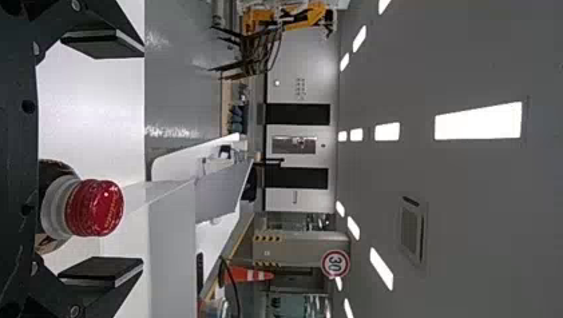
Identify the one closer to the camera: point (314,144) or point (527,242). Tell me briefly.
=> Going with point (527,242).
Identify the one closer to the camera: point (500,127) or point (282,78). Tell me briefly.
=> Going with point (500,127).
Identify the one closer to the camera: point (506,223) or point (540,245). Tell me briefly.
=> Going with point (540,245).
Compute the depth of point (487,278) in camera coordinates. Round it. Tell me briefly.
=> The camera is 2.2 m from point (487,278).
Please estimate how far point (487,278) lies from point (540,245). Round it. Tell me briefly.
=> About 0.6 m apart.
